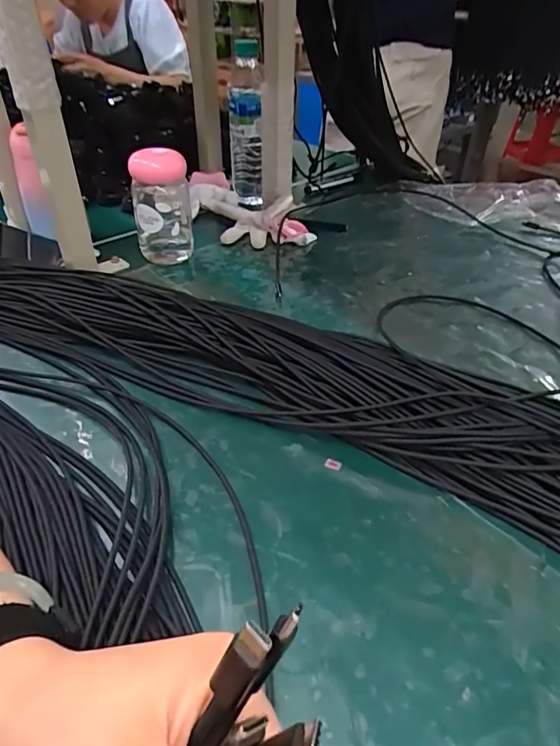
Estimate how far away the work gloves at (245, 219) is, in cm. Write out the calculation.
Opposite edges: (190, 197), (316, 240)
Physical span ≈ 19.9 cm
Span in the image = √((316 − 190)² + (240 − 197)²) = 133 px
Focal length ≈ 500 px
Depth = focal length × physical span ÷ span in the image = 500 × 19.9 ÷ 133 = 74.8 cm
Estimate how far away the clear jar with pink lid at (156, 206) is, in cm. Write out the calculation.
Opposite edges: (155, 147), (168, 265)
Physical span ≈ 14.9 cm
Span in the image = √((168 − 155)² + (265 − 147)²) = 119 px
Depth = focal length × physical span ÷ span in the image = 500 × 14.9 ÷ 119 = 62.6 cm
